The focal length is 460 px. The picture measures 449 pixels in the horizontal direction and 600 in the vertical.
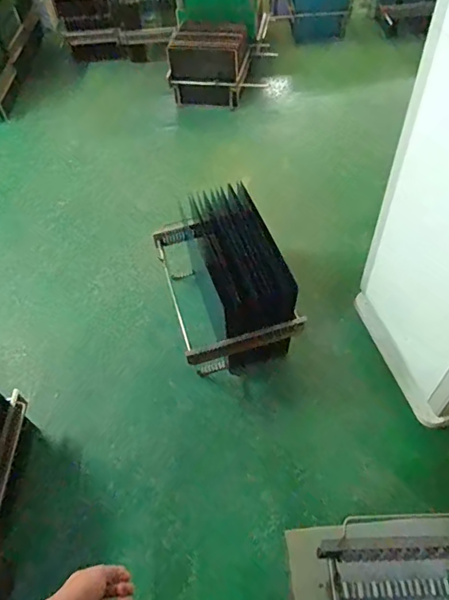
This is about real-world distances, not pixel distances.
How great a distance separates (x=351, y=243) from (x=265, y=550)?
1.415 meters

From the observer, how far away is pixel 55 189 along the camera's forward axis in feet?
8.300

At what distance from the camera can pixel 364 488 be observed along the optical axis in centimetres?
158.4

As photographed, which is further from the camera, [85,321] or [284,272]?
[85,321]

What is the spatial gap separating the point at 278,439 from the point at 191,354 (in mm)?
456

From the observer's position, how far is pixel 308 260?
2244 mm

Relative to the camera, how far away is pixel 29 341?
6.424 ft

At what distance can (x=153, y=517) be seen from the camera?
152.5cm

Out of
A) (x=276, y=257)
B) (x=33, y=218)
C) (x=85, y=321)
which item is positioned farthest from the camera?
(x=33, y=218)

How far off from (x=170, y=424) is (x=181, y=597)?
20.98 inches

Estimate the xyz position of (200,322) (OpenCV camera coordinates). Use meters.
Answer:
(-0.103, 0.097, 2.001)

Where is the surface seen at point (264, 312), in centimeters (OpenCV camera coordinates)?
(14.8, 4.4, 167.5)

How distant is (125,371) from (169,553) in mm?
673

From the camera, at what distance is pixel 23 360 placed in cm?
190.5

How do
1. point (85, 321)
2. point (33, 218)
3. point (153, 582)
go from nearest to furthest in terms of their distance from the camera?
point (153, 582), point (85, 321), point (33, 218)

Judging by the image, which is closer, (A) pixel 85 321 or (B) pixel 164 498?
(B) pixel 164 498

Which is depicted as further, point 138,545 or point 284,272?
point 284,272

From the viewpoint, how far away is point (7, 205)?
2.546 metres

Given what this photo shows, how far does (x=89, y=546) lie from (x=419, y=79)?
67.08 inches

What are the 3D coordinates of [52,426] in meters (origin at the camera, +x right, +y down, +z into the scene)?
(-0.647, 0.474, 1.735)

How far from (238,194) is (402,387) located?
3.297ft

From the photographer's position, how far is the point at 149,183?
243.1 cm

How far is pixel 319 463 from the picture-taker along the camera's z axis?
162.9 cm
